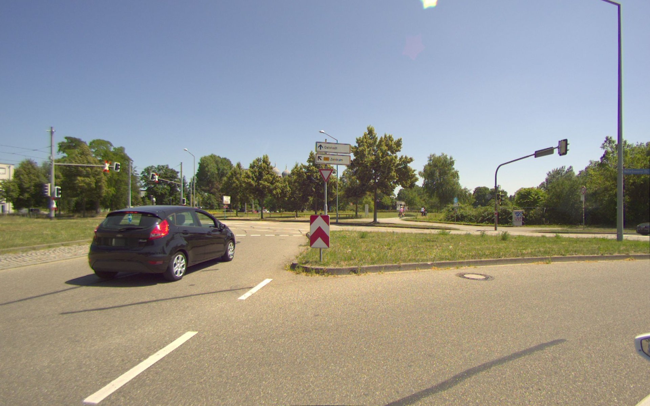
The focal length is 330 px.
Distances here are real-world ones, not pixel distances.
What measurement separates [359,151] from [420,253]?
27125 mm

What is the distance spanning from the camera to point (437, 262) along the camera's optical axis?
8.35 metres

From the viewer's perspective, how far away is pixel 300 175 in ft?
137

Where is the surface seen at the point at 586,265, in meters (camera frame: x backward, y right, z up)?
(-8.64, 6.72, -1.49)

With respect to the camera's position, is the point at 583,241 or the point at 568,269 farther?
the point at 583,241

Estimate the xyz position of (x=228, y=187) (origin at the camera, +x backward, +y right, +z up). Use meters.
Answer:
(-62.88, -18.70, 3.22)

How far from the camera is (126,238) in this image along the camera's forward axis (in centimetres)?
570

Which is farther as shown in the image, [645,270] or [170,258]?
[645,270]

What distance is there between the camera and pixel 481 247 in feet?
33.7

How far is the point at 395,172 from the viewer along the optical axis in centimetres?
3572

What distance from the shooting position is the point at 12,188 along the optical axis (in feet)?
166

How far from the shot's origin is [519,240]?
12458 mm

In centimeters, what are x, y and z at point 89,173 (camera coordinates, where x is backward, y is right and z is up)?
(-5335, -3807, 488)

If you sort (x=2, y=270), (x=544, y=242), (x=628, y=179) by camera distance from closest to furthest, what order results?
(x=2, y=270)
(x=544, y=242)
(x=628, y=179)

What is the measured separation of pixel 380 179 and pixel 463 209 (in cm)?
1302

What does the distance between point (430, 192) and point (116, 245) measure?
62293 millimetres

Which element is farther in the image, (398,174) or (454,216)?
(454,216)

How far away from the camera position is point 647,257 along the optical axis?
397 inches

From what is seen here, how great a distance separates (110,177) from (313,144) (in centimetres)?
5514

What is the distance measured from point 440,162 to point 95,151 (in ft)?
199

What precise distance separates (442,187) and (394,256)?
55446mm

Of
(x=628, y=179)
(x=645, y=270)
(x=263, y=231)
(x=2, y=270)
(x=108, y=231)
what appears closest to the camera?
(x=108, y=231)

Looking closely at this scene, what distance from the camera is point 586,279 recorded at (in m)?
6.80
